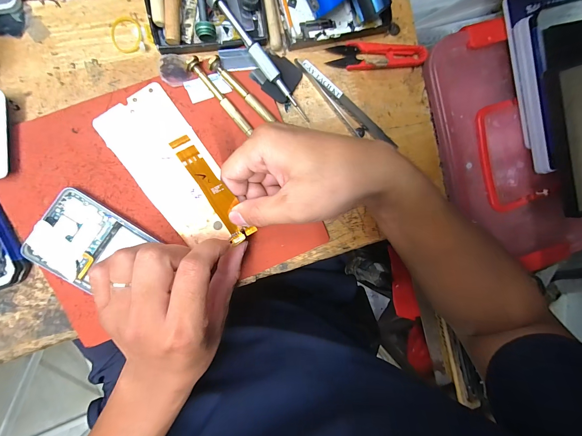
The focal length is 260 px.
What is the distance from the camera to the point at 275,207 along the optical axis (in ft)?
0.627

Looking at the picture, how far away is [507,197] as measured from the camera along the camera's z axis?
13.31 inches

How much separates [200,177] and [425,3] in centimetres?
38.6

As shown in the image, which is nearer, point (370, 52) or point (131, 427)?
point (131, 427)

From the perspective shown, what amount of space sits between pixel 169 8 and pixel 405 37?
0.735ft

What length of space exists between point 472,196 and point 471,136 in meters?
0.076

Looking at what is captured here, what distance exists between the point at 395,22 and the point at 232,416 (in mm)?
404

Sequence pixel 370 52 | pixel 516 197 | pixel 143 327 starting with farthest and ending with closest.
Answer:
pixel 516 197 → pixel 370 52 → pixel 143 327

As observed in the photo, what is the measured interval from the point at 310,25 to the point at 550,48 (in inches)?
10.61

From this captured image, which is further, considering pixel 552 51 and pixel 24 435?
pixel 24 435

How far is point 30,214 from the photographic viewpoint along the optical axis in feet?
0.757

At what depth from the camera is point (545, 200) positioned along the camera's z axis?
0.345m

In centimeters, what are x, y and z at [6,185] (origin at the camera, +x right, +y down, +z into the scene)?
(-24.2, -2.8, 22.3)

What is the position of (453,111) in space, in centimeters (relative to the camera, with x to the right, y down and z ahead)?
(19.9, -13.1, 32.1)

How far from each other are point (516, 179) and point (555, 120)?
2.90 inches

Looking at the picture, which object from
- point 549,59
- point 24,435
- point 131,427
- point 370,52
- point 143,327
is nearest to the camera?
point 143,327

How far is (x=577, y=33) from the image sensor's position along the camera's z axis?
11.52 inches

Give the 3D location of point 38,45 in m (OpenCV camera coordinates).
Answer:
(-0.212, -0.145, 0.219)

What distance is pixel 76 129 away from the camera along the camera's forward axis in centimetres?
22.7

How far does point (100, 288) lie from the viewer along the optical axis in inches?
7.03

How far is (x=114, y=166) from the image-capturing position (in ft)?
0.774

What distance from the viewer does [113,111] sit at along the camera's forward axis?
8.98 inches

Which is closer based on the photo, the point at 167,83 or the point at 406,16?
the point at 167,83
